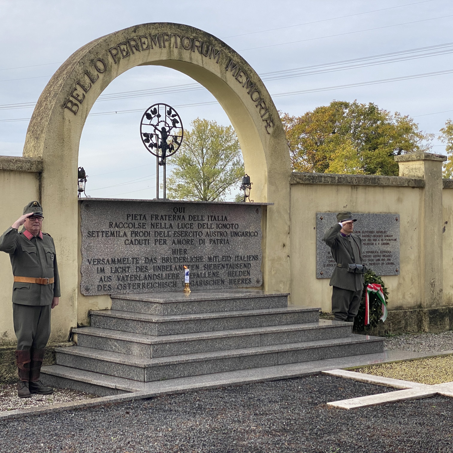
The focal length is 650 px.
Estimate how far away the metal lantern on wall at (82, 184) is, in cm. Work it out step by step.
Edge pixels: (80, 166), (80, 197)
Physical size ≈ 37.7 cm
Size in the image = 197 − 166 = 31 px
Depth = focal length × physical size / size in the image = 650 × 37.7 / 31 = 790.5 cm
